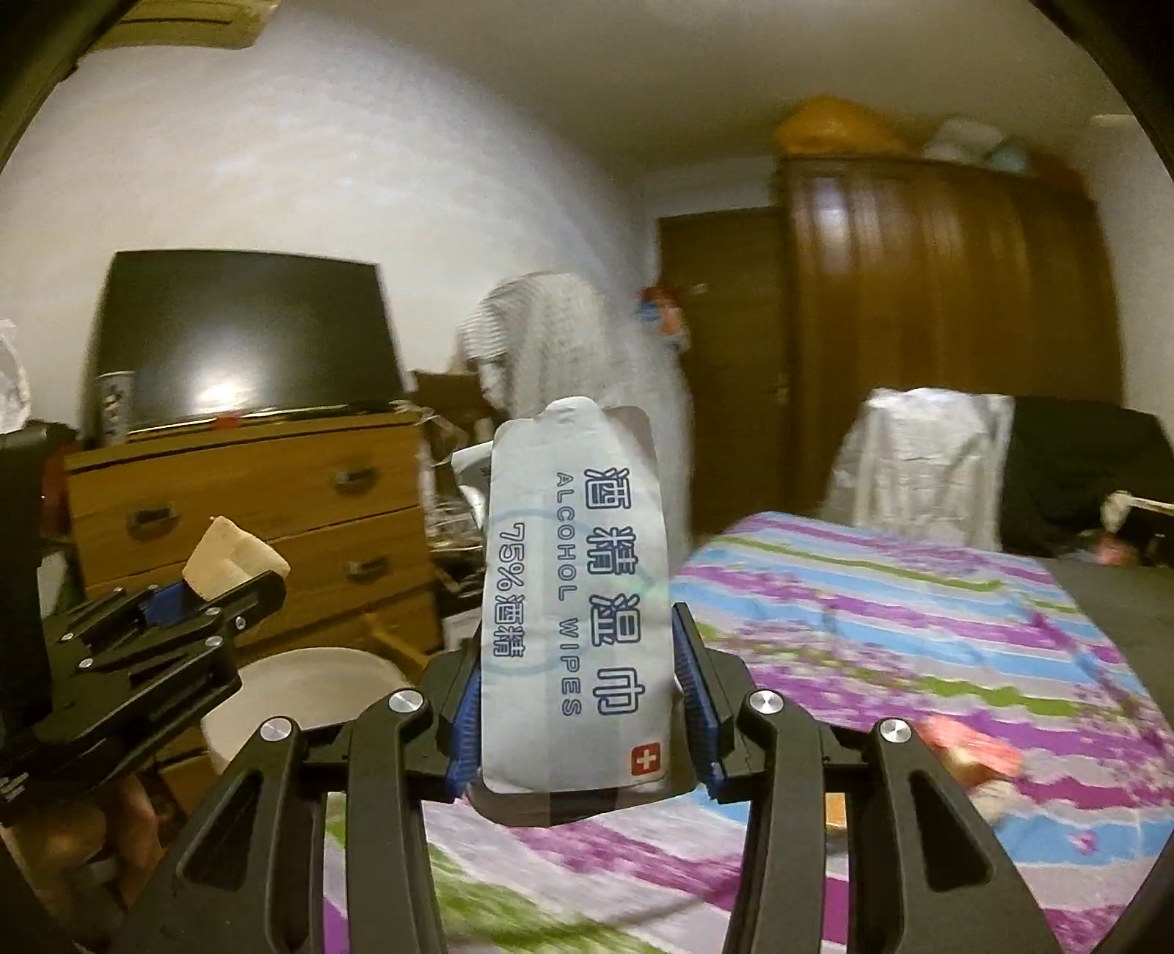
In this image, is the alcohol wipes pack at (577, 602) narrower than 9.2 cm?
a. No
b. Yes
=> b
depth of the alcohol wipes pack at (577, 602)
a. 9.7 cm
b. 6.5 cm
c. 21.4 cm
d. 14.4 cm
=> a
